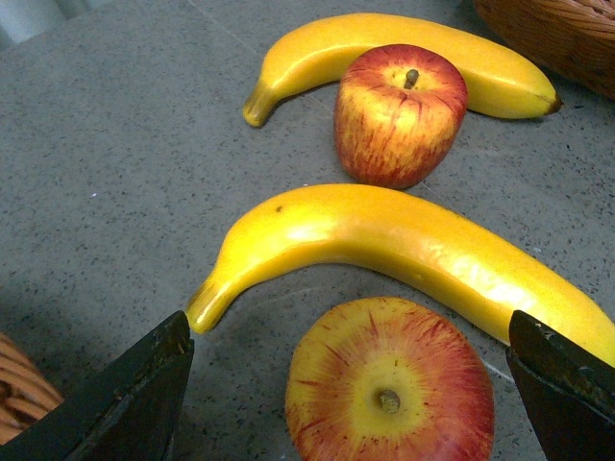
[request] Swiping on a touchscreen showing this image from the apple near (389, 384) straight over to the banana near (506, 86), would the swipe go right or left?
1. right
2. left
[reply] 1. right
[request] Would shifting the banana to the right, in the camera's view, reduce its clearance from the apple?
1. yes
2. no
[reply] 2. no
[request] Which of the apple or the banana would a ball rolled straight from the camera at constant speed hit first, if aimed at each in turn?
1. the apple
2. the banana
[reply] 1. the apple
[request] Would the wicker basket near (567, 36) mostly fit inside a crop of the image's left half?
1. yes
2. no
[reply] 2. no
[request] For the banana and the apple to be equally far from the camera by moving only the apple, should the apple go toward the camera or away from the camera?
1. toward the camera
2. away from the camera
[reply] 2. away from the camera
